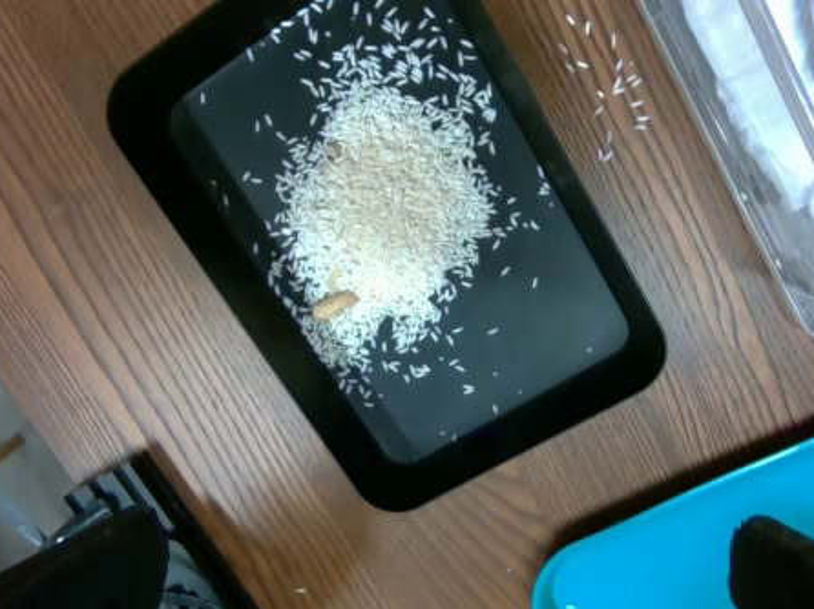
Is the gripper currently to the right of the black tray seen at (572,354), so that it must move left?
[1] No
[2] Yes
[1]
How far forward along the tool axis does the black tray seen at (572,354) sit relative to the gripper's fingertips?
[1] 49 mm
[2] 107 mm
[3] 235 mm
[3]
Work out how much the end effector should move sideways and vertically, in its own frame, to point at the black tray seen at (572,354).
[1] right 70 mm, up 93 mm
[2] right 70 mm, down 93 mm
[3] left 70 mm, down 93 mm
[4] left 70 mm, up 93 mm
[2]
